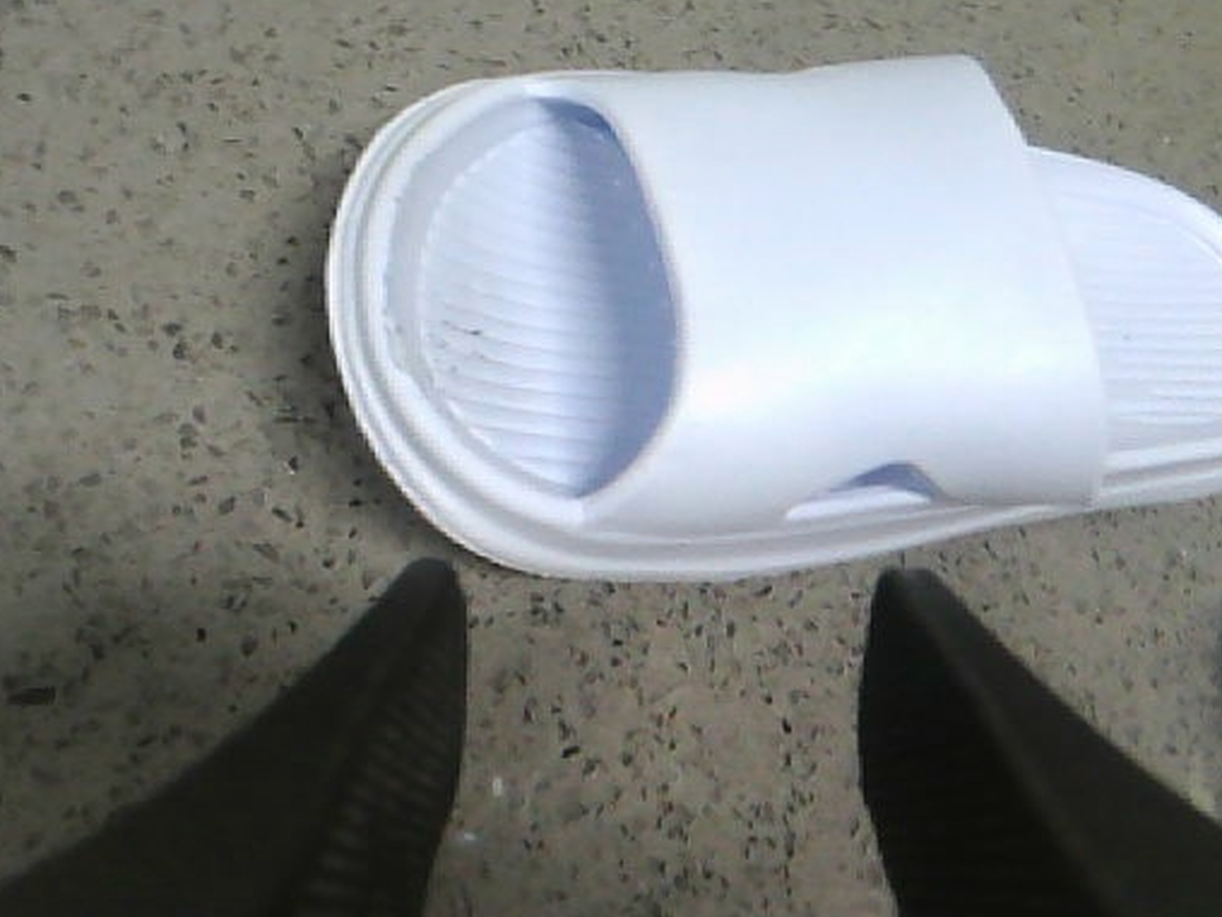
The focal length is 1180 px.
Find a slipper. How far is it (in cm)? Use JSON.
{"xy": [672, 323], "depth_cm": 19.0}
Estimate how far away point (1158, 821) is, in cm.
7.5
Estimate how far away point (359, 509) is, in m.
0.191
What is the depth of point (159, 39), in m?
0.208
